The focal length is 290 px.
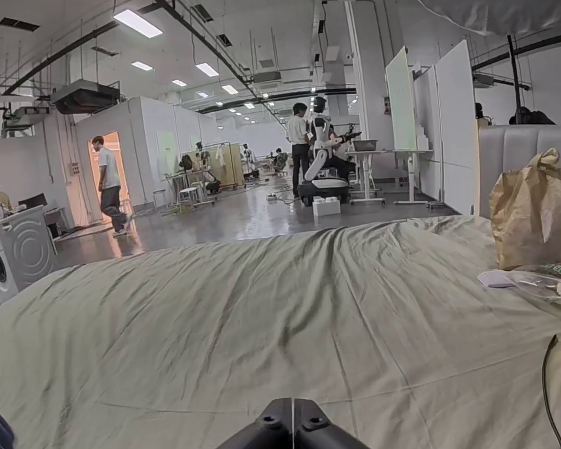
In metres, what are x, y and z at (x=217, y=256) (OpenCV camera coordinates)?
(-0.198, 0.097, 0.887)

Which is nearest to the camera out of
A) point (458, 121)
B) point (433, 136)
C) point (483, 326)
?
point (483, 326)

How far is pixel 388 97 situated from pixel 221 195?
13.583 feet

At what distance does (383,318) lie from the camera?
1.439ft

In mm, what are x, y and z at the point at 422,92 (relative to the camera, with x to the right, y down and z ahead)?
(1855, -1869, 3395)

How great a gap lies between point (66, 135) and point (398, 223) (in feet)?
26.565

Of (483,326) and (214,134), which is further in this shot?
(214,134)

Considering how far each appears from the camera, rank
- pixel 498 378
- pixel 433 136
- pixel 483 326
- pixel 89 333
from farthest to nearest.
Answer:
pixel 433 136
pixel 89 333
pixel 483 326
pixel 498 378

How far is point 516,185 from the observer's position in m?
0.509

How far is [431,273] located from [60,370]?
0.778m

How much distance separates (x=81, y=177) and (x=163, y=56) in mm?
3651

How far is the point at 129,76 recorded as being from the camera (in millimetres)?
6233

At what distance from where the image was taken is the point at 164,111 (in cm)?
703.4

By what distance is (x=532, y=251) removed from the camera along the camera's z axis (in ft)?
1.509

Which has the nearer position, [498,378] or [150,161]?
[498,378]

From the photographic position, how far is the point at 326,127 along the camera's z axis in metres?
3.828

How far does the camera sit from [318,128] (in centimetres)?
382.8

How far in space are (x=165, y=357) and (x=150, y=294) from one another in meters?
0.300

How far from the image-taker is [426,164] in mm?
3646

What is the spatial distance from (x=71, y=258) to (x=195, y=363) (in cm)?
479.7

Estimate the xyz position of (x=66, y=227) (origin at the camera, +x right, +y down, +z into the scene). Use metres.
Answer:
(-5.401, -0.168, 6.073)

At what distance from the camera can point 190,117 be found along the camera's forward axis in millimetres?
7238

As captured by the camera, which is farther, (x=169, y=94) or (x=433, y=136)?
(x=169, y=94)
